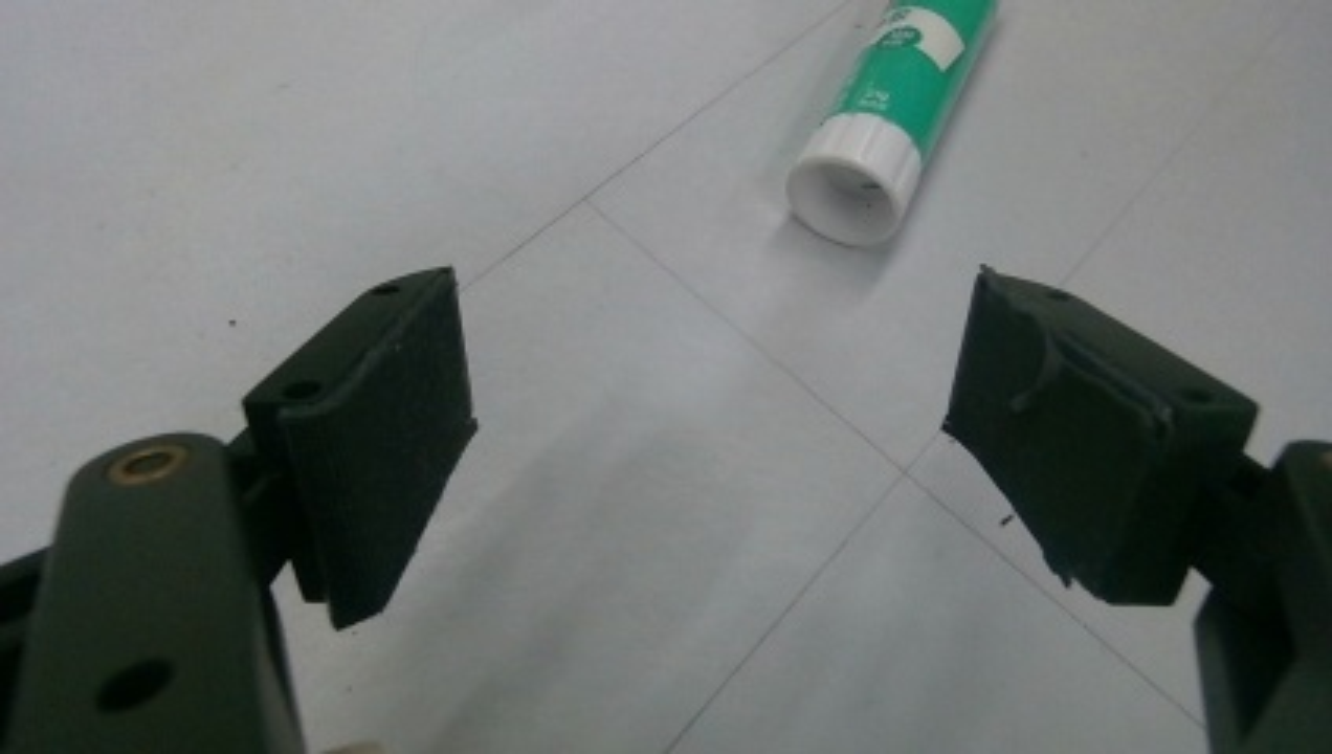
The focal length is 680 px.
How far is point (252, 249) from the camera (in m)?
0.151
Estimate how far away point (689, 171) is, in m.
0.164
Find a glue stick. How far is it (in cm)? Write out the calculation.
Pixel: (890, 120)
Opposite edges: (843, 89), (941, 133)
Span in the image = √((941 - 843)² + (133 - 89)²) = 107 px
True span ≈ 2.3 cm
Distance = focal length × true span / span in the image = 680 × 2.3 / 107 = 14.6 cm
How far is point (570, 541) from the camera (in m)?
0.127
